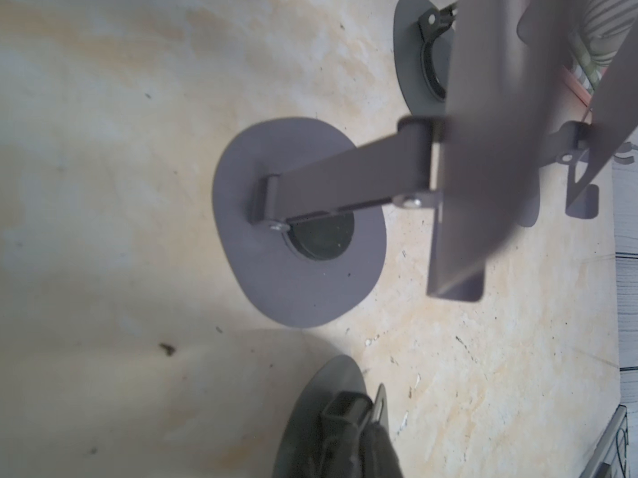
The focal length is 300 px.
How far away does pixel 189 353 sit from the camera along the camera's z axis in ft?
0.338

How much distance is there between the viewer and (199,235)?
0.356 feet

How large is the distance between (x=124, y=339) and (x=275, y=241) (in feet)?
0.185

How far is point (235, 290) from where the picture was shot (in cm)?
11.3

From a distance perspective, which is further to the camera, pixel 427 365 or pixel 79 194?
pixel 427 365

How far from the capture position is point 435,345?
6.98 inches

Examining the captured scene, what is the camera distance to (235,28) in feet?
0.405

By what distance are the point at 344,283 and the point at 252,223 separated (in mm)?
50

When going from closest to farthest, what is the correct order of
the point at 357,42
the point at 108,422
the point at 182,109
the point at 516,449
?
the point at 108,422 < the point at 182,109 < the point at 357,42 < the point at 516,449

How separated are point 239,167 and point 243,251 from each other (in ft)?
0.096

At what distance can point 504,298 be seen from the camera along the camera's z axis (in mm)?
236

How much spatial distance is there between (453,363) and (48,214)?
0.669 ft

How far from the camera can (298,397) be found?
0.123 metres

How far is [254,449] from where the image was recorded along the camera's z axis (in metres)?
0.111

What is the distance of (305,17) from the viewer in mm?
142

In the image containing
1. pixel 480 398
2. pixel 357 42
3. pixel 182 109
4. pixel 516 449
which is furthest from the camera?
pixel 516 449

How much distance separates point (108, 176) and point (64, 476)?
3.01 inches

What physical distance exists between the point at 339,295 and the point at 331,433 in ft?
0.175

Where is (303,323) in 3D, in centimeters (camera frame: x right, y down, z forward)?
(-0.6, 3.4, 12.7)

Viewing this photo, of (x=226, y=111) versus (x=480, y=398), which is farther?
(x=480, y=398)

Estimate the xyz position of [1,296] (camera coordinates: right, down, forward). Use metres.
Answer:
(-0.076, 0.013, 0.082)

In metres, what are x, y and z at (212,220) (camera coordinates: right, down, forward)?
(-0.036, -0.005, 0.111)

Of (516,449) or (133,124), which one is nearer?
(133,124)
